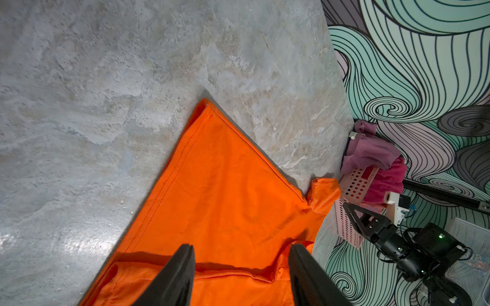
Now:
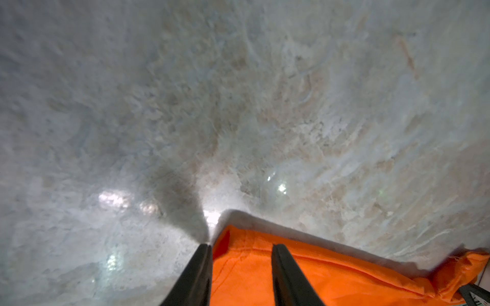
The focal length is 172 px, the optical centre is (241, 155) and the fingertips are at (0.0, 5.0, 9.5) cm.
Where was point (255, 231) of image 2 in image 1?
[215, 107]
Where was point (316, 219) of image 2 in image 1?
[241, 115]
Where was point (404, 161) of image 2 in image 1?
[274, 95]
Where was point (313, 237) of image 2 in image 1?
[240, 129]
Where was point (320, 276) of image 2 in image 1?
[249, 158]
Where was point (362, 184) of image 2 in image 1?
[259, 101]
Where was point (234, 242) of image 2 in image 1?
[207, 105]
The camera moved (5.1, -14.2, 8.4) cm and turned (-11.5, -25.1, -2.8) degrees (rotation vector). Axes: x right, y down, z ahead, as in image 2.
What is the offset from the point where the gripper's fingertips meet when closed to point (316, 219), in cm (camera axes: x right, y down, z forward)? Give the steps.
Match in image 1: (241, 115)
Lens distortion: small
With the camera's turn undone = (241, 115) rotated by (11.5, 25.1, 2.8) degrees = (329, 71)
Parallax in y = 71 - 219 = -148 px
Pixels from centre = 71 - 155 = -84 px
Depth = (focal length * move down - pixels from centre * move ahead) / parallax = (172 * (-14.2) - (-84) * 8.4) / (-148) = (-2442.4 - (-705.6)) / (-148) = -1736.8 / (-148) = 11.7 cm
Right of the camera: about 5.1 cm
Down from the camera: about 4.0 cm
From the fingertips = (right, down, depth) - fingertips = (5.1, 4.0, 11.7) - (0.0, 5.0, 9.5) = (5.1, -1.0, 2.2) cm
Between the fingers? no
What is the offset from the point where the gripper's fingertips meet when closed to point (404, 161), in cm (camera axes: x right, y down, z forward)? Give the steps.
Match in image 1: (274, 95)
Lens distortion: small, but non-square pixels can throw off triangulation
Estimated depth: about 12.6 cm
Right of the camera = (x - centre x) * depth / focal length = (404 - 241) * 12.6 / 172 = 11.9 cm
Down from the camera = (y - centre y) * depth / focal length = (161 - 155) * 12.6 / 172 = 0.4 cm
From the fingertips = (right, down, depth) - fingertips = (11.9, 0.4, 12.6) - (0.0, 5.0, 9.5) = (11.9, -4.6, 3.1) cm
Between the fingers? no
